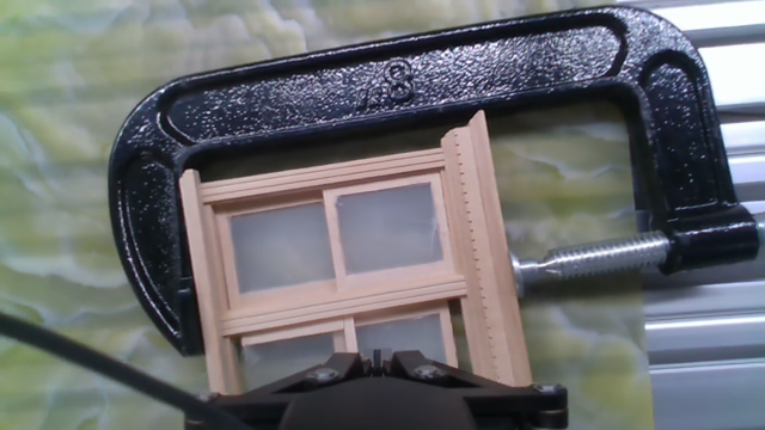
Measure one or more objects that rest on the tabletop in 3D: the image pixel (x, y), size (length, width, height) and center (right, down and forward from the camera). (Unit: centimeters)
- small wooden window frame: [478, 274]; [14.3, 11.9, 3.3]; [-1.3, 2.7, 26.0] cm
- black metal C-clamp: [635, 60]; [28.9, 13.1, 3.1]; [1.4, -2.2, 26.2] cm

